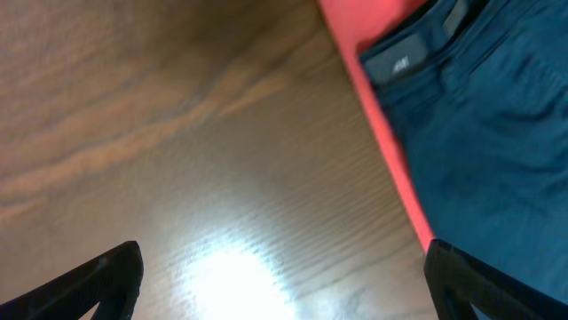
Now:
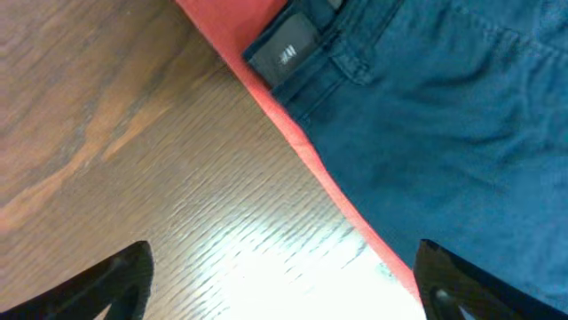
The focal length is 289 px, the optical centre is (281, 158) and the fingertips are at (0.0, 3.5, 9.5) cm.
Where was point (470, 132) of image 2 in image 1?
[527, 161]
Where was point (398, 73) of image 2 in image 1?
[481, 100]
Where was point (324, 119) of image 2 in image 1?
[418, 124]
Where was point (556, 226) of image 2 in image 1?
out of view
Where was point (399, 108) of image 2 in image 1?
[476, 129]
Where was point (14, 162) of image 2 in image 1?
[143, 100]
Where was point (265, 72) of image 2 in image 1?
[377, 75]
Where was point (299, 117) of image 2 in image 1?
[397, 119]
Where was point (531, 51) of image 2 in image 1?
out of view
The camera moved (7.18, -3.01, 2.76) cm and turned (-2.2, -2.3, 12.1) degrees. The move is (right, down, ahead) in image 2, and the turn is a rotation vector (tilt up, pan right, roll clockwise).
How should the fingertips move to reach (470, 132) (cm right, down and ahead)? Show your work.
Match in image 1: (527, 161)
Lens distortion: small
With the camera's turn undone = (527, 161) rotated by (2.2, 2.3, -12.1) degrees = (542, 95)
Shift in x = 542 - 470 = 72 px
Pixels from centre = 542 - 281 = 261 px
Depth = (focal length × move right - pixels from centre × move ahead) / shift = (289 × 7.18 - 261 × 2.76) / 72 = (2075.02 - 720.36) / 72 = 1354.66 / 72 = 18.8 cm
Right of the camera = (x - centre x) × depth / focal length = (470 - 281) × 18.8 / 289 = 12.3 cm
Down from the camera = (y - centre y) × depth / focal length = (132 - 158) × 18.8 / 289 = -1.7 cm
Offset = (right, down, depth) - fingertips = (12.3, -1.7, 18.8) - (0.0, 3.5, 9.5) = (12.3, -5.2, 9.3) cm
Between the fingers? no
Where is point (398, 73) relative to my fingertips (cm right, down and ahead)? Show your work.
Match in image 1: (481, 100)
Lens distortion: small
With the camera's turn undone = (481, 100) rotated by (2.2, 2.3, -12.1) degrees = (482, 43)
Shift in x = 482 - 398 = 84 px
Pixels from centre = 482 - 281 = 201 px
Depth = (focal length × move right - pixels from centre × move ahead) / shift = (289 × 7.18 - 201 × 2.76) / 84 = (2075.02 - 554.76) / 84 = 1520.26 / 84 = 18.1 cm
Right of the camera = (x - centre x) × depth / focal length = (398 - 281) × 18.1 / 289 = 7.3 cm
Down from the camera = (y - centre y) × depth / focal length = (73 - 158) × 18.1 / 289 = -5.3 cm
Offset = (right, down, depth) - fingertips = (7.3, -5.3, 18.1) - (0.0, 3.5, 9.5) = (7.3, -8.8, 8.6) cm
Between the fingers? no
